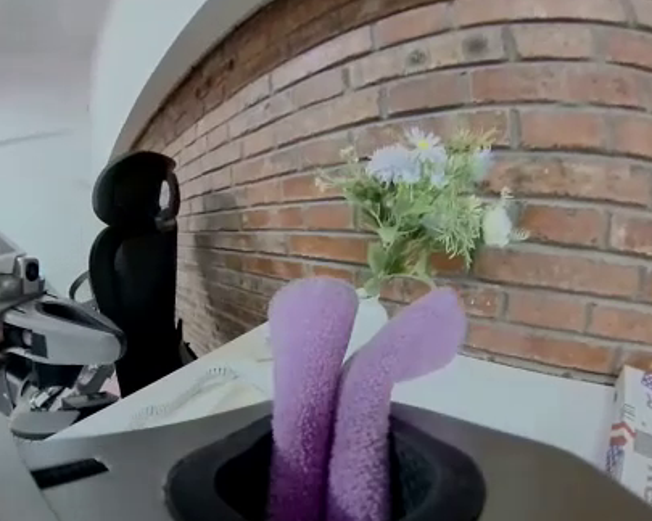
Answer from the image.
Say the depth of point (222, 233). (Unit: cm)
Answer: 70.3
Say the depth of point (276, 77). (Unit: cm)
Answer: 44.1
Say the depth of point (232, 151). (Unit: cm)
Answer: 58.3
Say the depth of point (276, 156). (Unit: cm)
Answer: 49.3
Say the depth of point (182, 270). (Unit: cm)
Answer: 102.1
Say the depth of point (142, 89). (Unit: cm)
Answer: 57.9
